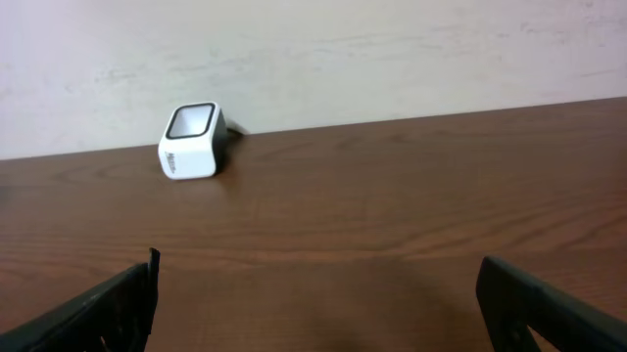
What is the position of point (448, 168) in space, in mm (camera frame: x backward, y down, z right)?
(-424, -8, 184)

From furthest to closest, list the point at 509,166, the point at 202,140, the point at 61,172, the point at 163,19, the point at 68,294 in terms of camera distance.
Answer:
the point at 61,172
the point at 163,19
the point at 202,140
the point at 509,166
the point at 68,294

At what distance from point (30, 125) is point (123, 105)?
0.221m

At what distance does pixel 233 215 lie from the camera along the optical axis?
0.402 metres

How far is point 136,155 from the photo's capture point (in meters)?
0.605

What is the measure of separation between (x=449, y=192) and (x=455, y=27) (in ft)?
0.937

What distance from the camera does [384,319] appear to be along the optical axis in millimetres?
254

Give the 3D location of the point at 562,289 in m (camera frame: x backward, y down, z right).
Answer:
(-0.254, 0.093, 0.203)

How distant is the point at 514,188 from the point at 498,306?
0.342 meters

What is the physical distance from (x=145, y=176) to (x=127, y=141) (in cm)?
17.0

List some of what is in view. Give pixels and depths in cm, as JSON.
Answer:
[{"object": "bare table", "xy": [392, 215], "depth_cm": 35.9}, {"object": "scanner", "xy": [191, 142], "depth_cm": 46.9}]

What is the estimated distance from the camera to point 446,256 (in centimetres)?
29.9

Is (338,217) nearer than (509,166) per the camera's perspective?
Yes

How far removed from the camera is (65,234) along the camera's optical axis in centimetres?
41.8

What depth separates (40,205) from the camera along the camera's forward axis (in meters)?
0.494

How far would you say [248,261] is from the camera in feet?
1.087

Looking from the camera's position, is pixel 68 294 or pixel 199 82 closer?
pixel 68 294

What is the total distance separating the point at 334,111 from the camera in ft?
1.913
